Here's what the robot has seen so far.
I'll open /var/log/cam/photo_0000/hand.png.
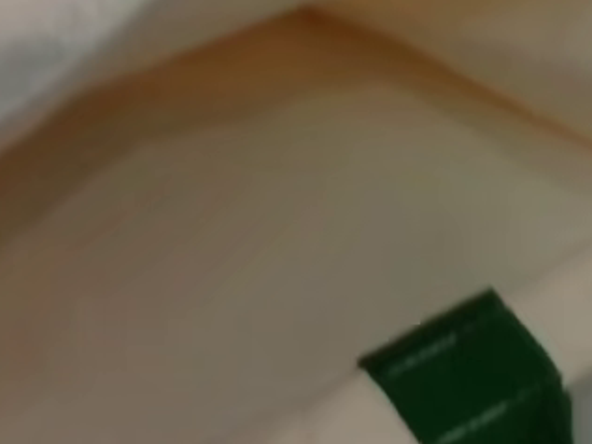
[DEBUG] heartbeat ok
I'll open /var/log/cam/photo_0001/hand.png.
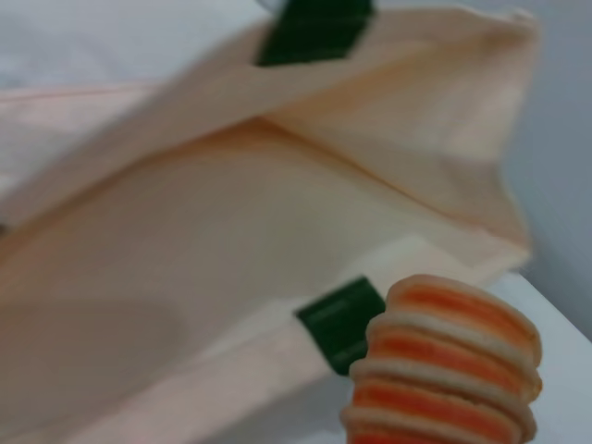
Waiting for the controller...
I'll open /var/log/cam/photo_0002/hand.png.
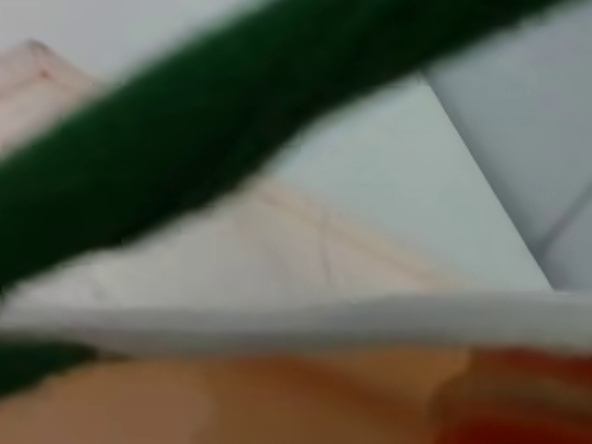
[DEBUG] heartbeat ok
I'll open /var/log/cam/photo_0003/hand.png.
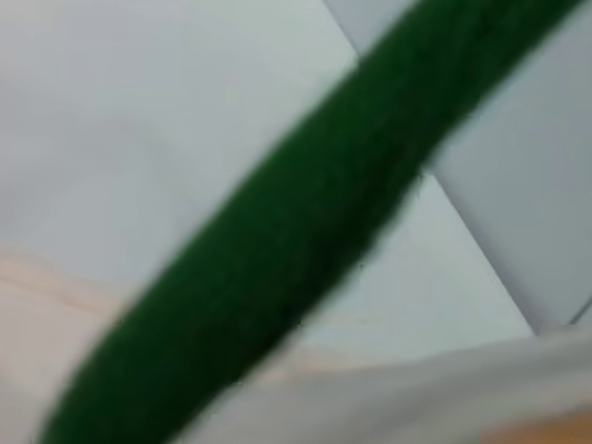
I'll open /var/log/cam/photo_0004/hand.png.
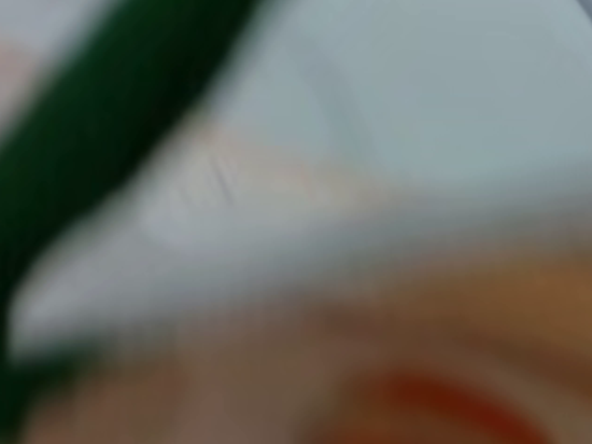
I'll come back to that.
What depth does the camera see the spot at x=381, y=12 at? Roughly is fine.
0.47 meters
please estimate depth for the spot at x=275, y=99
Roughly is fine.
0.41 meters
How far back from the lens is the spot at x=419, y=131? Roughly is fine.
0.42 meters
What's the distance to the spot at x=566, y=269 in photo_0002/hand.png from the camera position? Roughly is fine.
0.46 meters
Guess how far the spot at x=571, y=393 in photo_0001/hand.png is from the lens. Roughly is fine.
0.33 meters
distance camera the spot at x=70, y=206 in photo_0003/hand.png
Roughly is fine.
0.41 meters
